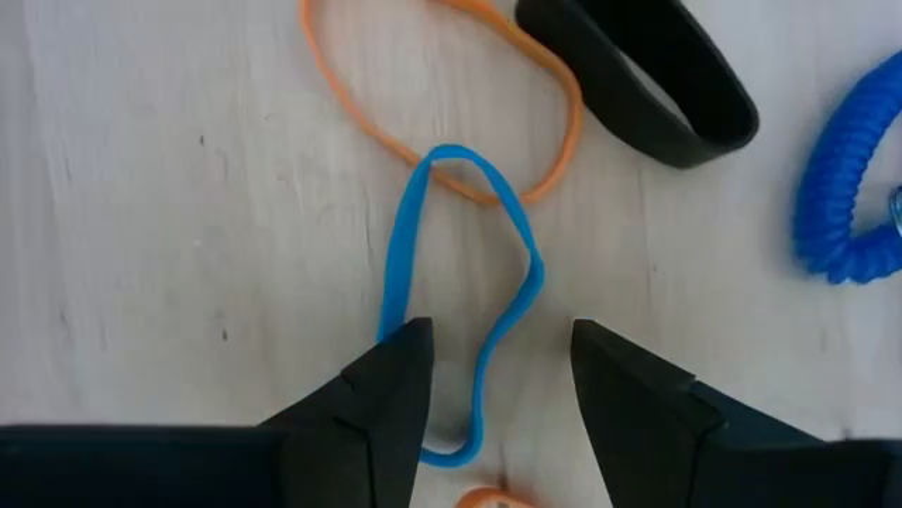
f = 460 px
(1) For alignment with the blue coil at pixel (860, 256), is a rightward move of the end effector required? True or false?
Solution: True
